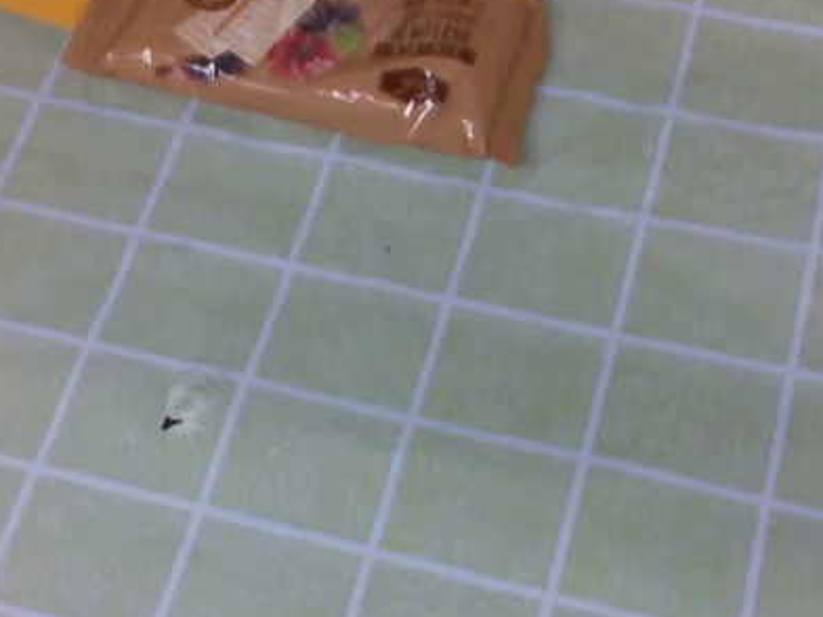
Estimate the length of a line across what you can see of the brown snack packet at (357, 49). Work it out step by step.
True size ≈ 14.3 cm
Opposite edges: (89, 4), (538, 80)
Size in the image = √((538 - 89)² + (80 - 4)²) = 455 px
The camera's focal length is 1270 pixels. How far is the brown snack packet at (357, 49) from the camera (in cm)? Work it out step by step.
Depth = focal length × true size / size in the image = 1270 × 14.3 / 455 = 39.9 cm
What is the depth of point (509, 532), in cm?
33.3
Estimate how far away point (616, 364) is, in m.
0.352
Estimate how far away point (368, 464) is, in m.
0.343
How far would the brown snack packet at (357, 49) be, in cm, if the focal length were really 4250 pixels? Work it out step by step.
Depth = focal length × true size / size in the image = 4250 × 14.3 / 455 = 133.6 cm
